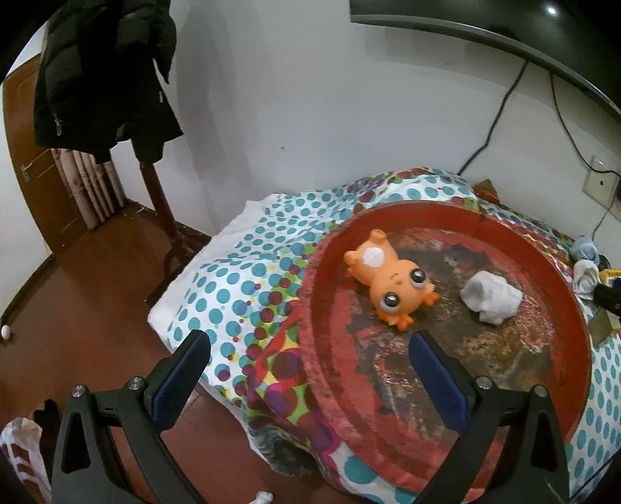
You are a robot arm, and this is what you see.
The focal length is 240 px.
**Question:** Could you estimate how far pixel (417, 302) is from the camera?
**Answer:** 0.180 m

**Question:** Checking: how far is pixel (392, 238) from my camera right now?
**Answer:** 0.279 m

**Question:** Depth to pixel (333, 305), please.
**Answer:** 0.213 m

**Question:** Report the depth value at pixel (372, 447).
**Answer:** 0.095 m

**Question:** Give the 3D distance separating pixel (305, 209) and pixel (372, 447).
**Answer:** 0.527 m

**Question:** Please compare pixel (305, 209) and pixel (384, 391) and say which is nearer to the camera.
**Answer:** Pixel (384, 391)

**Question:** is pixel (156, 299) closer than 0.19 m to the camera
**Answer:** No

**Question:** How much is the distance from pixel (156, 299) to pixel (333, 305)?
**Answer:** 0.404 m

